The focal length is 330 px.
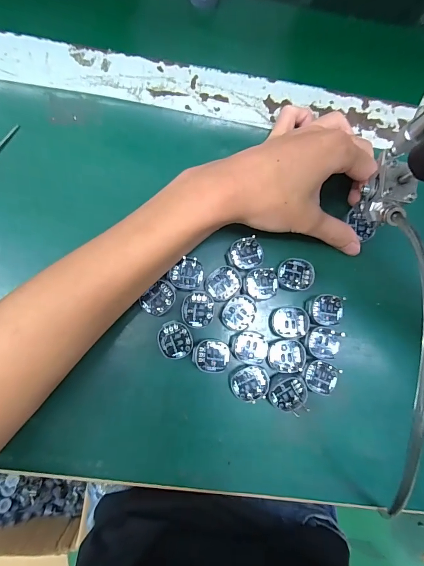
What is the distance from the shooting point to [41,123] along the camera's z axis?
0.27 meters

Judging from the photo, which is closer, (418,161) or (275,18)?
(418,161)

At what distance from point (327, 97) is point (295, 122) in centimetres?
5.3

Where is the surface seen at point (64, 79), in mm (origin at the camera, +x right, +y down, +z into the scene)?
(-124, -171, 277)

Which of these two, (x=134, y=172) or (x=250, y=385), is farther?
(x=134, y=172)

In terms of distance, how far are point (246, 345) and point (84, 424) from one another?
0.445ft

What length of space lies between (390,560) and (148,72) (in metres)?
1.32

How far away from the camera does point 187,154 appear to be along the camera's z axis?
28.6 centimetres

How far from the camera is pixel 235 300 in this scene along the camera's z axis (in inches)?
10.15

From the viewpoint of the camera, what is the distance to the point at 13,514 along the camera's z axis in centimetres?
73.5

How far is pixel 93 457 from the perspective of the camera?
0.24 m

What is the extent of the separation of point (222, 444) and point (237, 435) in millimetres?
13

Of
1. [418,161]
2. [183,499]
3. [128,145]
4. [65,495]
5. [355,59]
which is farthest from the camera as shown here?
[65,495]

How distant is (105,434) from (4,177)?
0.22 m

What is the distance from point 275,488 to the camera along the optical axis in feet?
0.81

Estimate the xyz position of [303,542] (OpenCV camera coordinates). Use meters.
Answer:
(0.089, 0.255, 0.325)

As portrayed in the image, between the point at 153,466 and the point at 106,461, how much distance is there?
0.04 m

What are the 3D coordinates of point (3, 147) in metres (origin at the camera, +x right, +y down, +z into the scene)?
(-0.167, -0.109, 0.266)

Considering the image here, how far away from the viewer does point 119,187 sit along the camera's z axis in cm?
28.2

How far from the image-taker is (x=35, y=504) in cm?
75.6

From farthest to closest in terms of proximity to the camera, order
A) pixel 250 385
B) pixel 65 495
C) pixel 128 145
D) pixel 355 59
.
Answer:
pixel 65 495 → pixel 355 59 → pixel 128 145 → pixel 250 385

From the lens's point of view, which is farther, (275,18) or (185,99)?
(275,18)

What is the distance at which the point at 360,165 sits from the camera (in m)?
0.24
